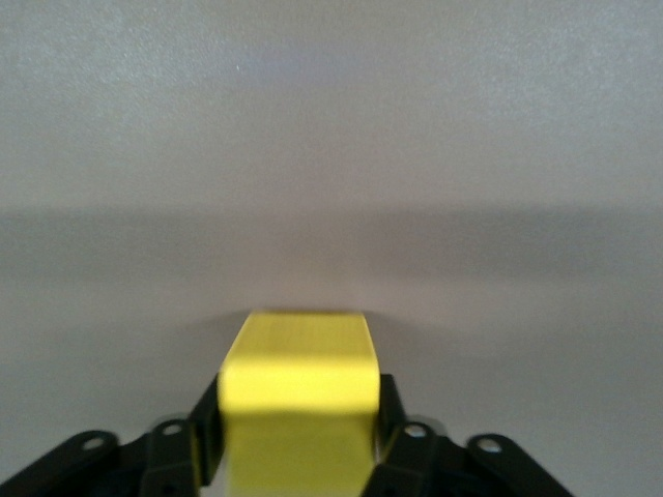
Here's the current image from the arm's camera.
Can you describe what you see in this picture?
A yellow block sits between the black fingers of a gripper, in front of a plain grey surface with a darker band of shadow across it.
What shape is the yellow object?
a rectangular block
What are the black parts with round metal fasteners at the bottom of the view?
gripper fingers
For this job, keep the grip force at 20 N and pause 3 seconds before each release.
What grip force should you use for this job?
The grip force should be 20 N.
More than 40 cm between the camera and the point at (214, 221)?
no
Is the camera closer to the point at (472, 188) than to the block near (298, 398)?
no
